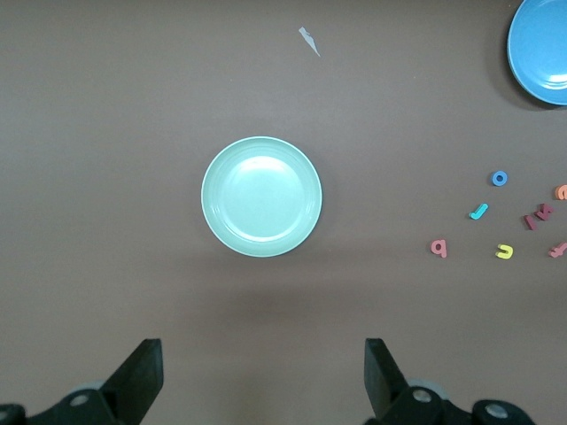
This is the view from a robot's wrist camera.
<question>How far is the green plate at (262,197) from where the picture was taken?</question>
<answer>It's roughly 58.3 centimeters from the lens.</answer>
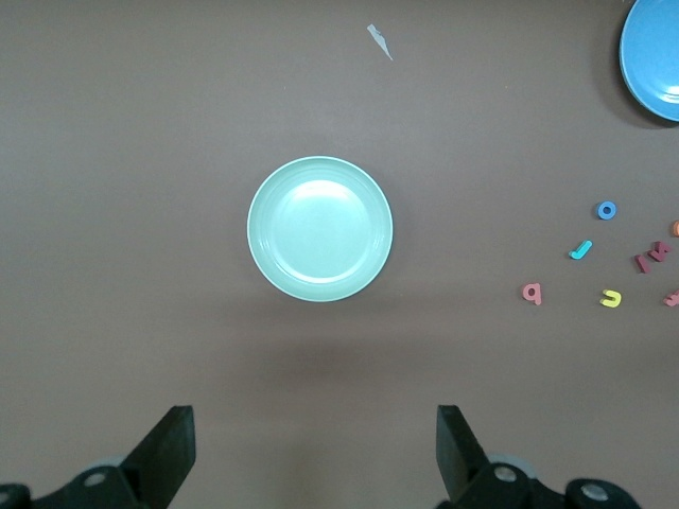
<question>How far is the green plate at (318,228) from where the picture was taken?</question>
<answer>It's roughly 57.9 centimeters from the lens.</answer>
